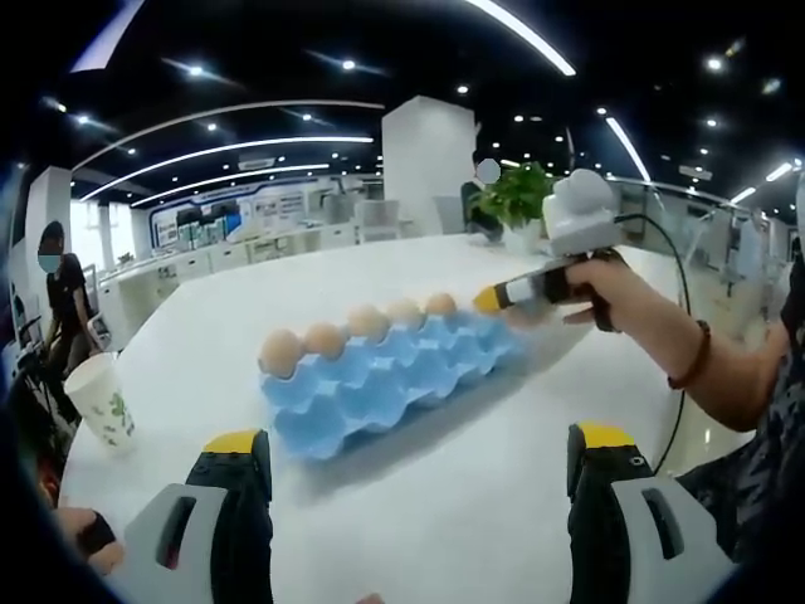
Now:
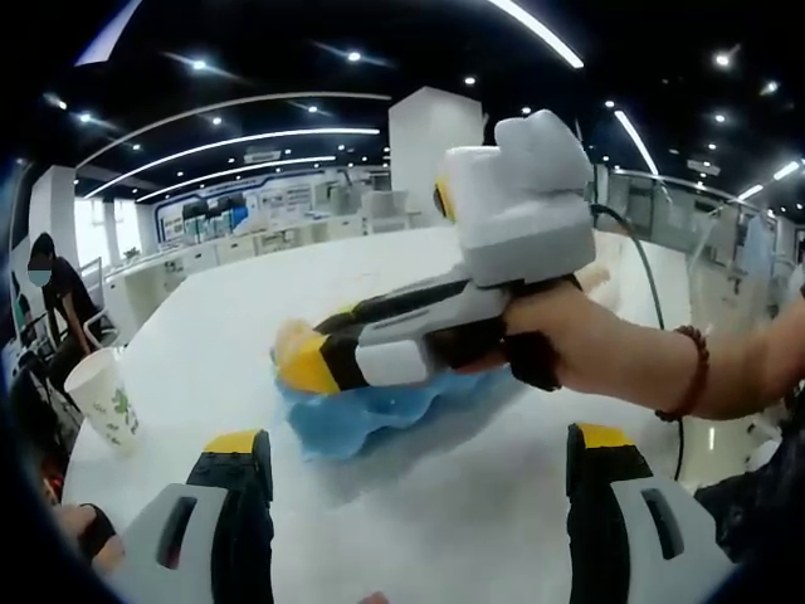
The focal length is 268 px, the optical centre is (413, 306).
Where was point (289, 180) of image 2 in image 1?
[283, 188]
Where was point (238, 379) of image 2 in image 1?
[230, 385]
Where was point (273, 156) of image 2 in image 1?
[267, 163]
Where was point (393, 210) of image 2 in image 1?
[385, 219]
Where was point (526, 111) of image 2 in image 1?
[518, 119]
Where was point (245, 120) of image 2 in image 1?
[240, 126]
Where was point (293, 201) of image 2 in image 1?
[286, 209]
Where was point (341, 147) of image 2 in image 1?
[335, 155]
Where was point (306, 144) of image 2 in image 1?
[300, 151]
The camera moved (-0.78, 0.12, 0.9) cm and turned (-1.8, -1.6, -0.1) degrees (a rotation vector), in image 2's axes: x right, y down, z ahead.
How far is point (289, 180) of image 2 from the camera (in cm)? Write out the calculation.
Match in image 1: (283, 188)
Lens distortion: too large to triangulate
Depth by eye ≈ 497.8 cm
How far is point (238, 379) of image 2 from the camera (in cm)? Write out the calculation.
Match in image 1: (230, 385)
Lens distortion: too large to triangulate
Depth by eye ≈ 23.0 cm
